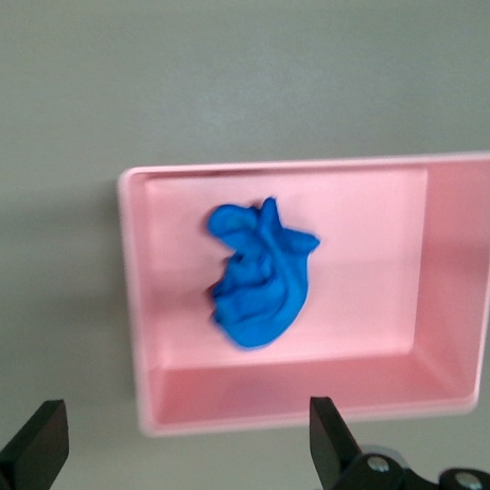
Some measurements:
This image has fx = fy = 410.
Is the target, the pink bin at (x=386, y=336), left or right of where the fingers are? right
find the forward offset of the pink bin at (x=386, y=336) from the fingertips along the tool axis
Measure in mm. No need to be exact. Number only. 307
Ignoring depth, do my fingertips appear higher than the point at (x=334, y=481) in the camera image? yes
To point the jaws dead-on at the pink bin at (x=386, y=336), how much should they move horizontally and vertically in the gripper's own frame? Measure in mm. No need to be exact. 214 to the right / 71 down
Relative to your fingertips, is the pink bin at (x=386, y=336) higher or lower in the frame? higher
